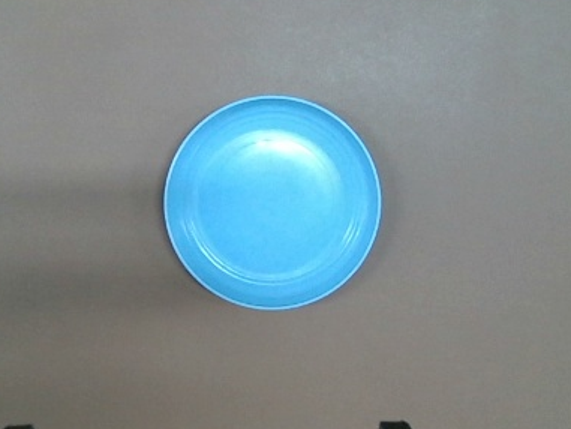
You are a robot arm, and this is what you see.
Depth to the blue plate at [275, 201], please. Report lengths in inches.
About 22 in
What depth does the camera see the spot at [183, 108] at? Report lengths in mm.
About 532 mm
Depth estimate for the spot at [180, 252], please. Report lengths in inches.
About 21 in
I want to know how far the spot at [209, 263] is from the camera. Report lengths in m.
About 0.55 m
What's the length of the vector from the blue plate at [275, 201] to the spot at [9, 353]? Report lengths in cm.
About 31 cm
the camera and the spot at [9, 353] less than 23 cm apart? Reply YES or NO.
NO
